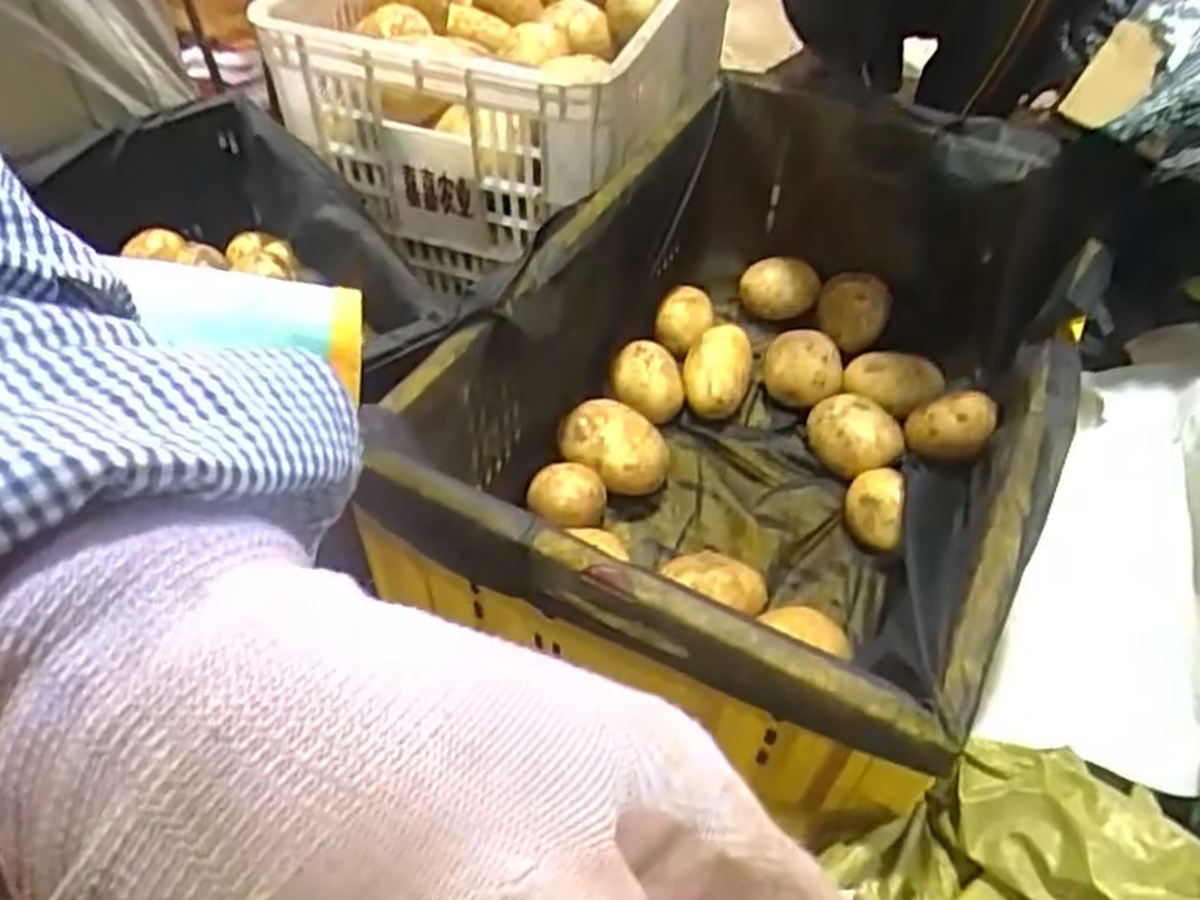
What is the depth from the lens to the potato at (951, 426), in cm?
78.8
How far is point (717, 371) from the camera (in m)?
0.864
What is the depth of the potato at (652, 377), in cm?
86.5
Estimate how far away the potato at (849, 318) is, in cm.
94.3
